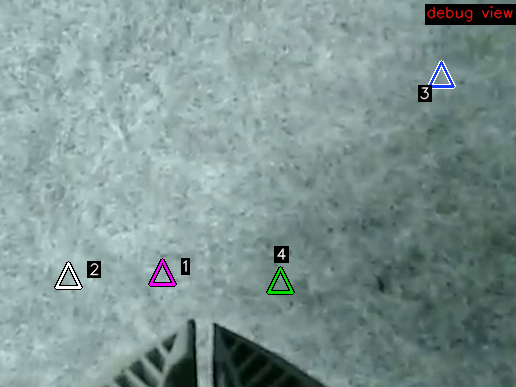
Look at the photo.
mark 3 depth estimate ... 129 millimeters
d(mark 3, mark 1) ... 69 millimeters
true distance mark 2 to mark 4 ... 47 millimeters
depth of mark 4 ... 134 millimeters
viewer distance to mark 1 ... 139 millimeters
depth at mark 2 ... 142 millimeters
